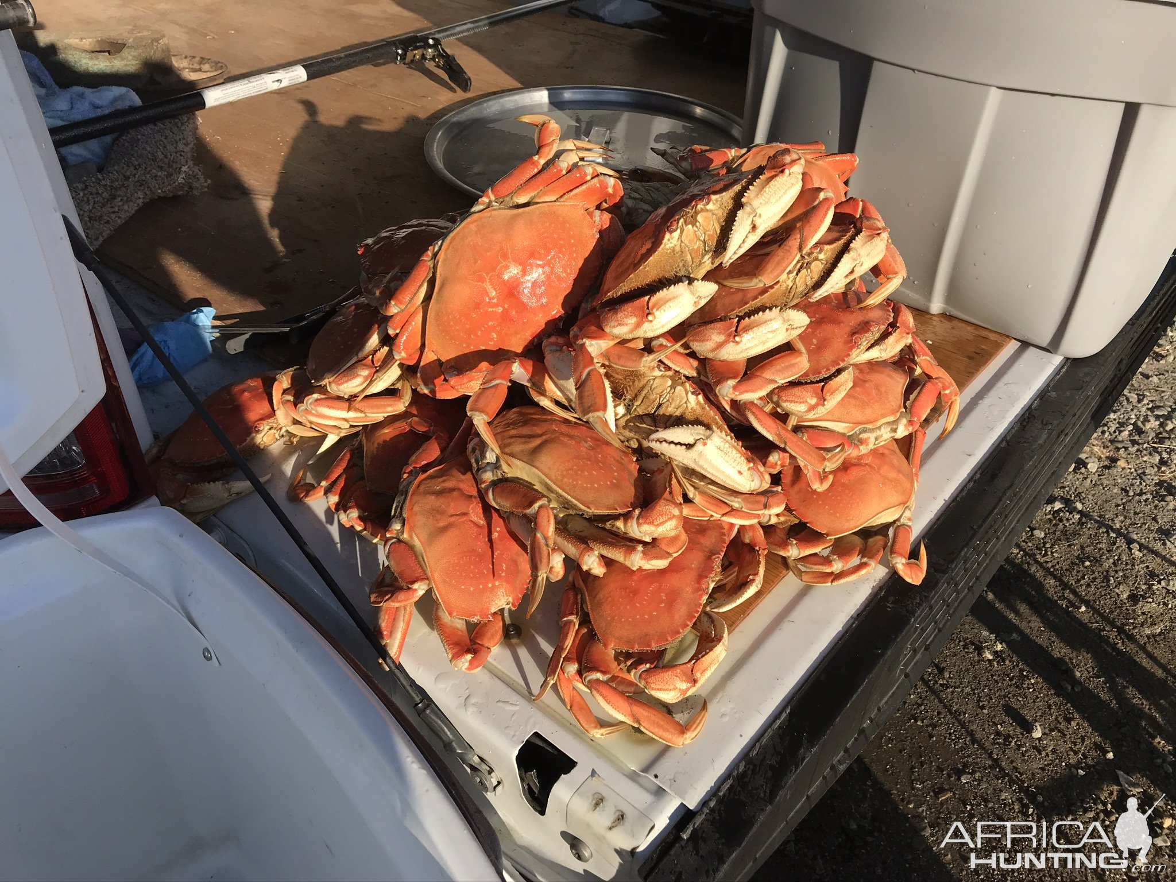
Measure how far the blue rag @ <77, 109> and the blue rubber glove @ <175, 345> are from each other. Answer in centimetres. 65.2 cm.
is the brown crab shell @ <464, 545> nearer to camera compared to the blue rag @ <77, 109>
Reply YES or NO. YES.
Find out if the pile of cooked crab is farther than 100 cm from the camera
Reply YES or NO. NO.
